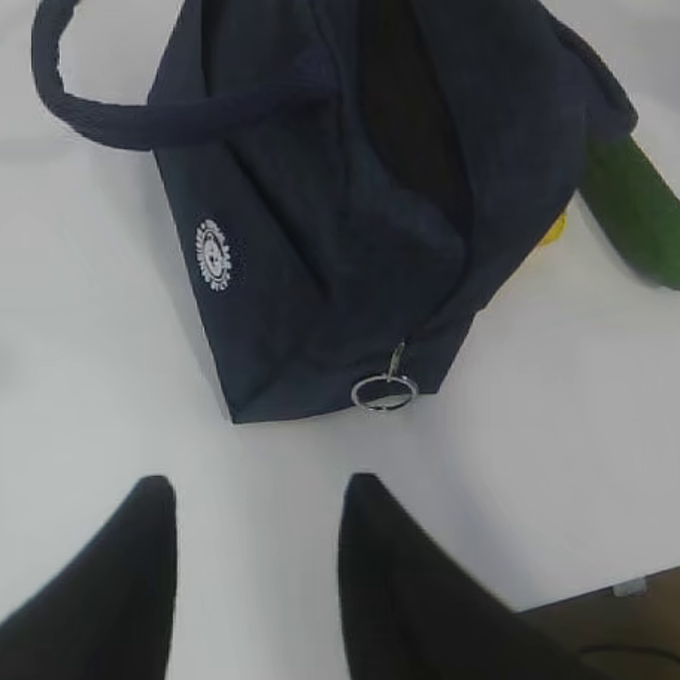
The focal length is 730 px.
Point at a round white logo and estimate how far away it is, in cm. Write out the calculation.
Pixel: (216, 254)
Opposite edges: (208, 219), (219, 291)
Apparent size = √((219 - 208)² + (291 - 219)²) = 73 px
Actual size ≈ 3.2 cm
Distance = focal length × actual size / apparent size = 730 × 3.2 / 73 = 32.0 cm
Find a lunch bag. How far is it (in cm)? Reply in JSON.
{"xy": [336, 225], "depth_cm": 23.8}
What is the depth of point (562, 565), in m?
0.377
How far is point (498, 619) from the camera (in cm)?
7.9
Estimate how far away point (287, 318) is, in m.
0.282
